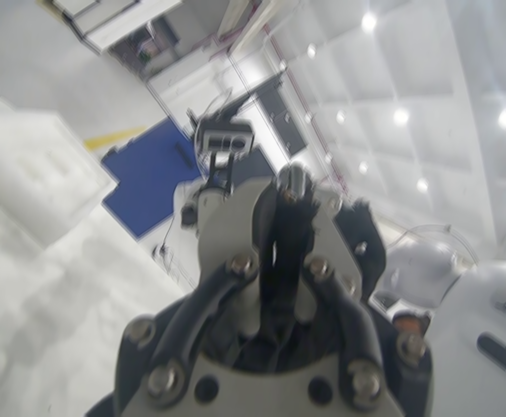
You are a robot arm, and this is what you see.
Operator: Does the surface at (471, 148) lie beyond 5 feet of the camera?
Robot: yes
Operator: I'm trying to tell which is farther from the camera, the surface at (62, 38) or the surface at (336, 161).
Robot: Farther: the surface at (336, 161)
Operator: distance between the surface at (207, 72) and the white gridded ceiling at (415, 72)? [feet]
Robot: Looks like 17.8 feet.
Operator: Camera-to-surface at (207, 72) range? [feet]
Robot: Around 24.1 feet.
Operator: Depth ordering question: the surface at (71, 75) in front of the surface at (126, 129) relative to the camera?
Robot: yes
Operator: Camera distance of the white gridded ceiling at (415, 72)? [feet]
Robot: I'd estimate 12.8 feet.
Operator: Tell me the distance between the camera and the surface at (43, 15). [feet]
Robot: I'd say 11.5 feet.
